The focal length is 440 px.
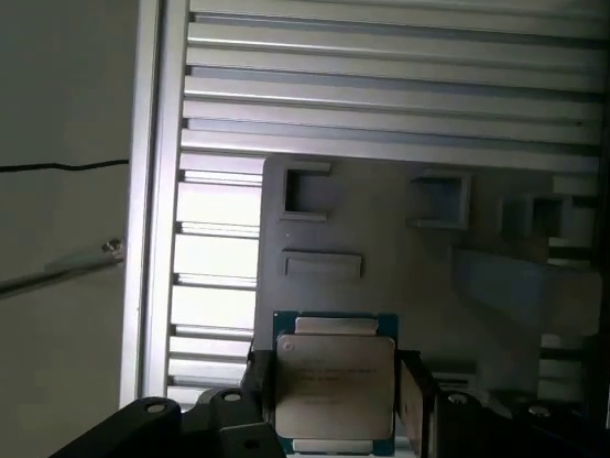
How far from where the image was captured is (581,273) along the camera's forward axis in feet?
0.616

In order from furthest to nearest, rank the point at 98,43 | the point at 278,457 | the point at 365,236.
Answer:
1. the point at 98,43
2. the point at 365,236
3. the point at 278,457

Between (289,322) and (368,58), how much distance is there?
0.241 metres

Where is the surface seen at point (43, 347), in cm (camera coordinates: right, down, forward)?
(-71.1, 32.2, 116.1)

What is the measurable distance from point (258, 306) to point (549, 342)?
227mm

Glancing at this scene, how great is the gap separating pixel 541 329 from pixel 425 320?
139 mm

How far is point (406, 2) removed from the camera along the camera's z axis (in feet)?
1.074

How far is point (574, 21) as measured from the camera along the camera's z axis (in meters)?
0.328

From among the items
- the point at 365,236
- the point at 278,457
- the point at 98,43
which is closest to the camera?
the point at 278,457

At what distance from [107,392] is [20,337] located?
28.0 centimetres

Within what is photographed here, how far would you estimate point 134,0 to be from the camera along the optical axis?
1.139 meters

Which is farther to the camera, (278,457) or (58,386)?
(58,386)

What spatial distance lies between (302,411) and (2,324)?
4.297 ft

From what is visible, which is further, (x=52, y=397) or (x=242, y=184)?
(x=52, y=397)

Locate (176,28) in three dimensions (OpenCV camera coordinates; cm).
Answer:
(-9.7, -15.1, 32.6)

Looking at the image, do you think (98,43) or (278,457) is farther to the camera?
(98,43)

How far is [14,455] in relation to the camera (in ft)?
3.869

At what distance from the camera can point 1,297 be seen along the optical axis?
48.1 centimetres

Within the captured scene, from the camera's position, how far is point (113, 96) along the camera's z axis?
1.148 m

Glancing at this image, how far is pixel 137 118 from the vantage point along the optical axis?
12.86 inches

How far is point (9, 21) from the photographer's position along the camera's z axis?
1.141m

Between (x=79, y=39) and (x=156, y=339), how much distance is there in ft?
3.655

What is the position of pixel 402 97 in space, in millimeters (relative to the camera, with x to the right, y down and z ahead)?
(73, -99, 330)
